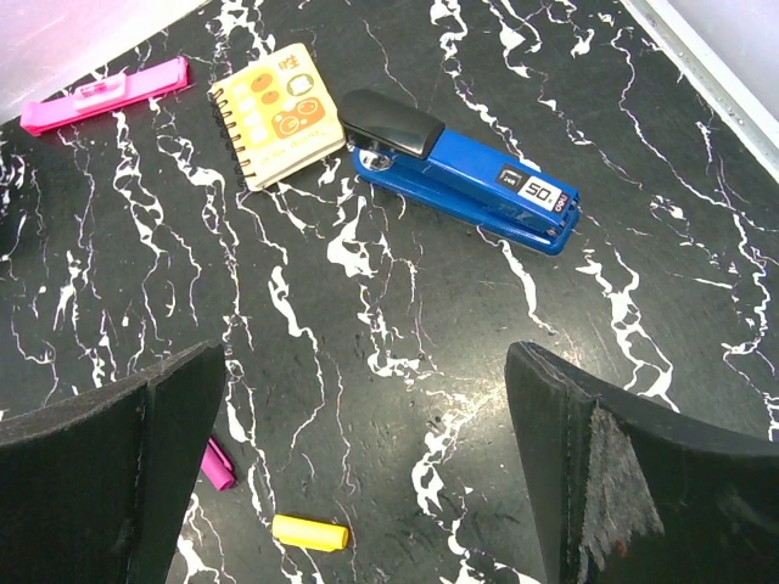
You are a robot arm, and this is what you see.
How wide is the notebook at (276, 108), for grasping purposes?
=> The estimated width of the notebook at (276, 108) is 79 millimetres.
How long is the blue stapler at (407, 152) from one end to the other?
=> Measured end to end, the blue stapler at (407, 152) is approximately 145 millimetres.
How far into the scene is the purple cap at (214, 465), counting from the camera?
=> The distance between the lens and the purple cap at (214, 465) is 286 millimetres.
How far do you reckon the purple cap at (214, 465) is from the blue stapler at (407, 152)?
=> A straight line from the purple cap at (214, 465) to the blue stapler at (407, 152) would be 215 millimetres long.
